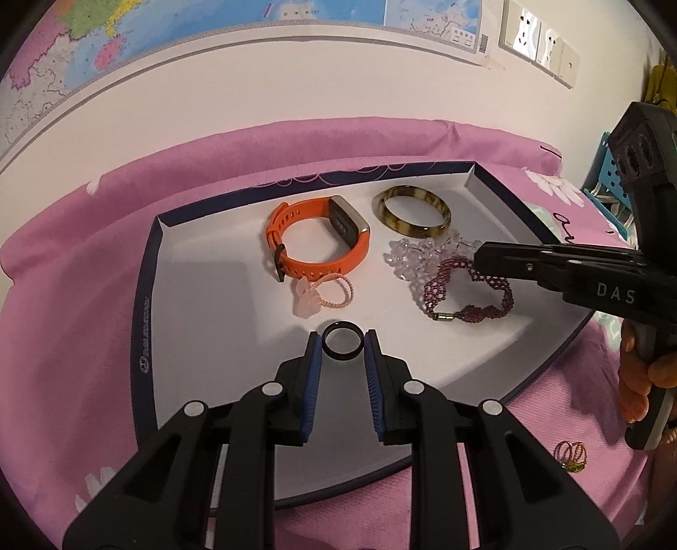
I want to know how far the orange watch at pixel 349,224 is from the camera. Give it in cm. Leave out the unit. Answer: 17
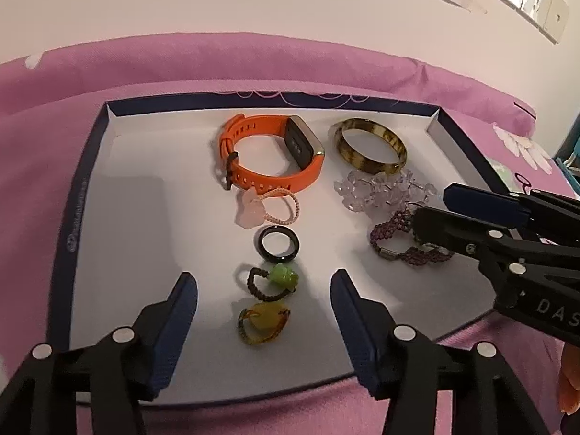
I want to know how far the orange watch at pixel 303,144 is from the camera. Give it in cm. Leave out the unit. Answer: 18
